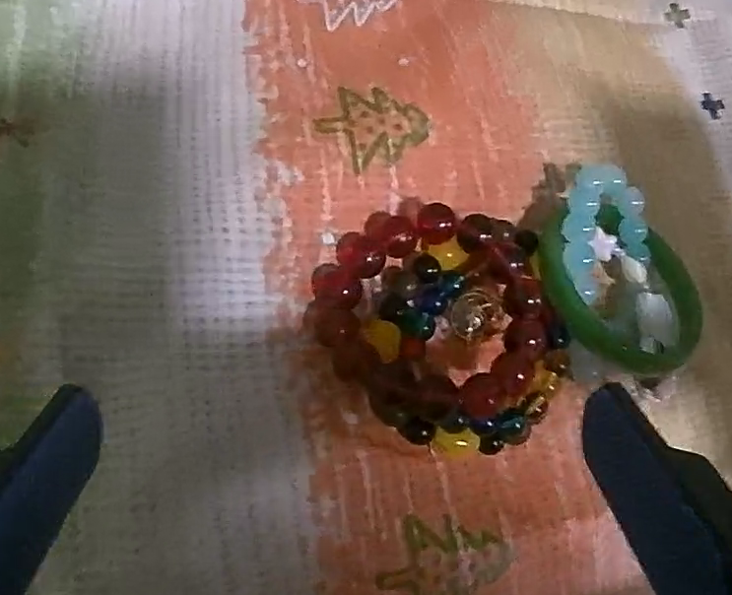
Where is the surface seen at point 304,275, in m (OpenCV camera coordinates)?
(-0.019, -0.007, 0.188)

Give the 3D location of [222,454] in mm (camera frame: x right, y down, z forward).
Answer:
(-40, 45, 165)

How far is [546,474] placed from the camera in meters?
0.19

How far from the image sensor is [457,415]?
6.84 inches

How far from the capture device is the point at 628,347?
186 mm

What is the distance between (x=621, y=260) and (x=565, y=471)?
0.08m

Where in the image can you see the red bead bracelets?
(435, 331)

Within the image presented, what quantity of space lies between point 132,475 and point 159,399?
2.4 cm

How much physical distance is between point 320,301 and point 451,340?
44mm

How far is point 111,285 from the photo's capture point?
173mm

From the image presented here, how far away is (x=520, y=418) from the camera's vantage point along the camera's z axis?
0.590 feet

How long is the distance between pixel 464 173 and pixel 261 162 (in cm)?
7.3

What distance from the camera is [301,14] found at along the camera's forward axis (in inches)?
8.71

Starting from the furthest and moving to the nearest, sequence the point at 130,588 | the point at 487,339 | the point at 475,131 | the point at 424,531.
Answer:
1. the point at 475,131
2. the point at 487,339
3. the point at 424,531
4. the point at 130,588

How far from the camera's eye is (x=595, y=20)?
0.26 metres

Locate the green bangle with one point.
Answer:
(623, 296)

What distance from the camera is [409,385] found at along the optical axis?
0.578 ft

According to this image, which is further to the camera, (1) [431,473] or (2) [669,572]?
(1) [431,473]

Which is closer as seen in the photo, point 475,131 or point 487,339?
point 487,339
